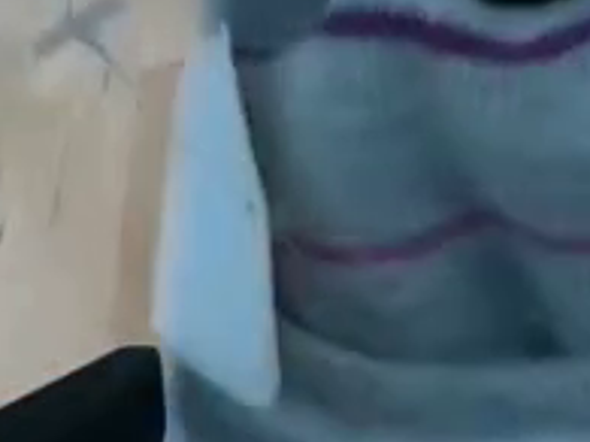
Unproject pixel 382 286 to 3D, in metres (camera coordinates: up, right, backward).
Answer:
(-0.006, 0.008, -0.092)

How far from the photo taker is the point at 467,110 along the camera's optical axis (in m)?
0.08

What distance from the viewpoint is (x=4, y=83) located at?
41.4 centimetres

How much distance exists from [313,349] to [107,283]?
24.2cm

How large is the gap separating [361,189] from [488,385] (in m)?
0.02

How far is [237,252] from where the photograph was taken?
3.73 inches

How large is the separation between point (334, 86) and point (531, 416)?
1.46 inches

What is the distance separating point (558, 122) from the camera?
0.267ft

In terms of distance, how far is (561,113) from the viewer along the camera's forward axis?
0.08 metres

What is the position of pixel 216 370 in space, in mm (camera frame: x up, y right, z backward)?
(-15, -8, -101)

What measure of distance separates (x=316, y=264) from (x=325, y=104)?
16 millimetres

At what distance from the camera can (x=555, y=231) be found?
86mm

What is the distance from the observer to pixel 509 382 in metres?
0.09

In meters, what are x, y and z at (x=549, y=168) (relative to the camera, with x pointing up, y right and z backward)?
(0.005, 0.022, -0.083)

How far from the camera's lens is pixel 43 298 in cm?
33.3

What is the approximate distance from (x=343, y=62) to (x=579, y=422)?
0.04 m

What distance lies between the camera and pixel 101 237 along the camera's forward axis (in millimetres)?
344
